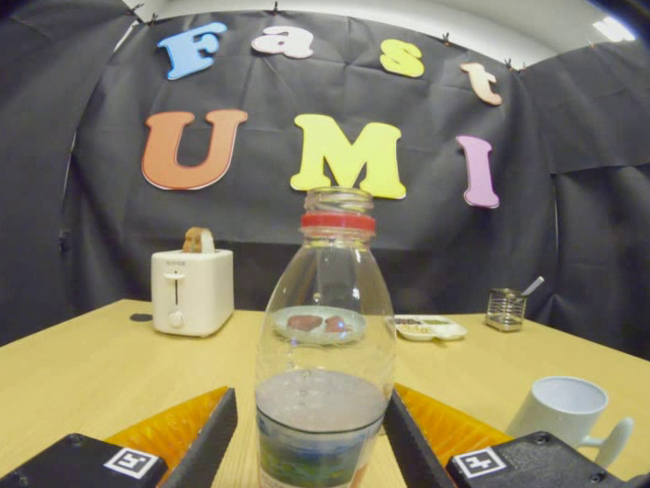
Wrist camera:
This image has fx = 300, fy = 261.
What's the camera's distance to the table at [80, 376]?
Roughly 0.239 m.

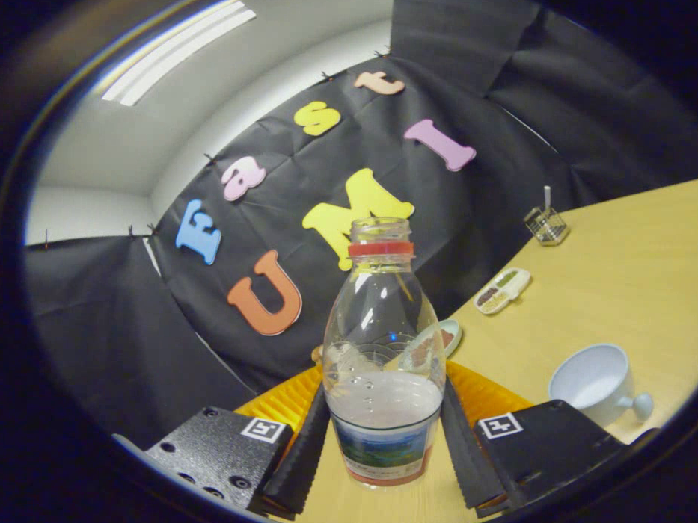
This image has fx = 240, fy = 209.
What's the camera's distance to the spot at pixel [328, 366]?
Roughly 0.103 m.

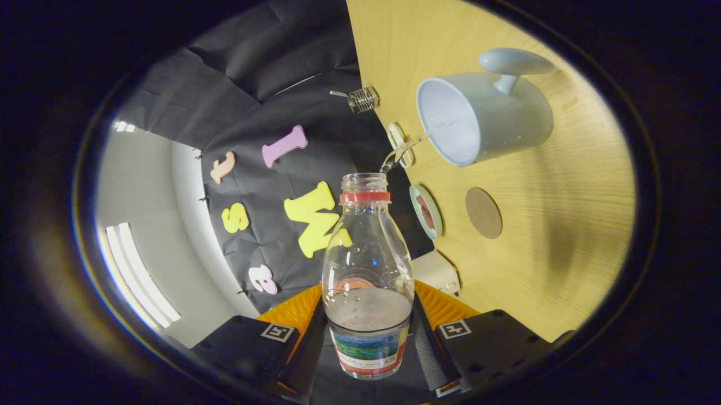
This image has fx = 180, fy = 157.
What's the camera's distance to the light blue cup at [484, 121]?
Roughly 0.081 m.

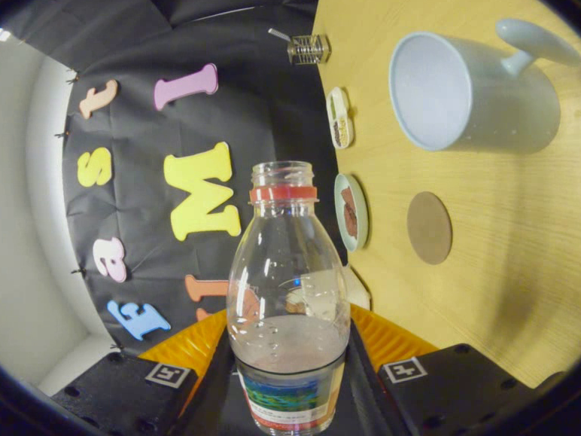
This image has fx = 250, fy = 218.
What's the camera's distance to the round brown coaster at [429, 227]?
Roughly 0.292 m.

